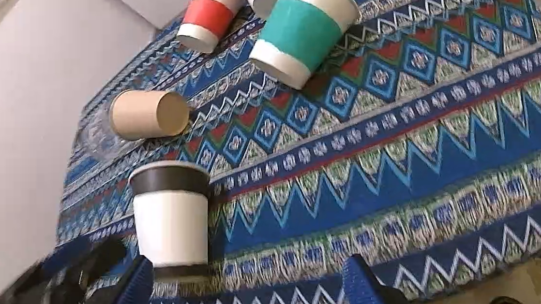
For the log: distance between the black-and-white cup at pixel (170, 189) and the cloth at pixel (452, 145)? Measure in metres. 0.207 metres
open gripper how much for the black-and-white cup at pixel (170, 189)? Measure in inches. 2.4 inches
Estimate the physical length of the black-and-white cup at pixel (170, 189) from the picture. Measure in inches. 3.6 inches
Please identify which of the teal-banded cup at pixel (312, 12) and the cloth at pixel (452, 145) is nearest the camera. the cloth
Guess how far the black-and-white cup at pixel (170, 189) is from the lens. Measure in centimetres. 22.6 centimetres
